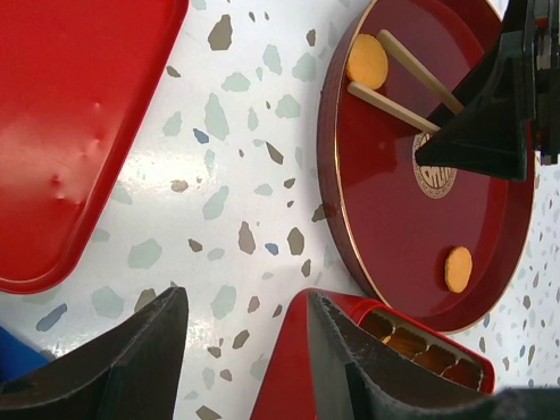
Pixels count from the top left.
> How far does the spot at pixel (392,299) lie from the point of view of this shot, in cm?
35.7 centimetres
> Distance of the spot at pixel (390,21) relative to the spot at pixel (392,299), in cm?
22.2 centimetres
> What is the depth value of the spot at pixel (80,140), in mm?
213 millimetres
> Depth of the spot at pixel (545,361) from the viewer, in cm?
56.0 centimetres
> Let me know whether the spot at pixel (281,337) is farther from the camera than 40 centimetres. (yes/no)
no
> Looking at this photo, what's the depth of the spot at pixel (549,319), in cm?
56.7 centimetres
